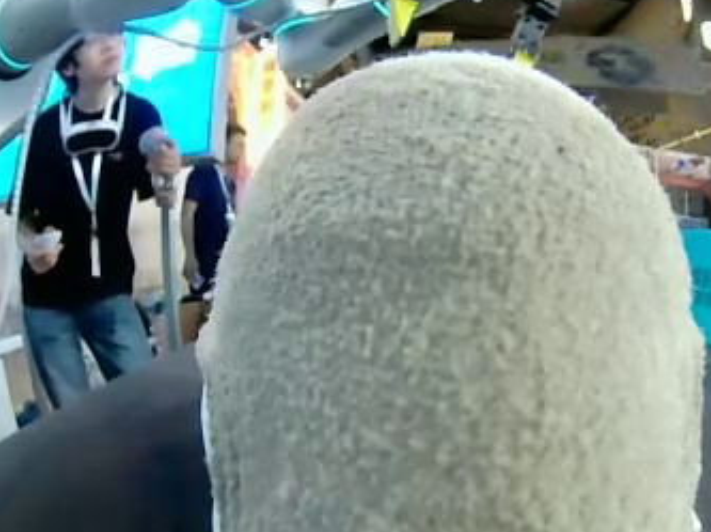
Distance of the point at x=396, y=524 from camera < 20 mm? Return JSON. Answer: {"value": false}
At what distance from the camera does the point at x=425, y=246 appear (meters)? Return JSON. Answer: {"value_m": 0.046}
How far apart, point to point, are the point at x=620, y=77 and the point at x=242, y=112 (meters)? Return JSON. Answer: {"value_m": 4.914}
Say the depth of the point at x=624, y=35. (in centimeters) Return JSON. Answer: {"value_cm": 512.6}
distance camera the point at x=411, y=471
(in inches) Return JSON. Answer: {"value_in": 1.5}
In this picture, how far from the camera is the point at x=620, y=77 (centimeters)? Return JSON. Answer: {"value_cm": 517.7}
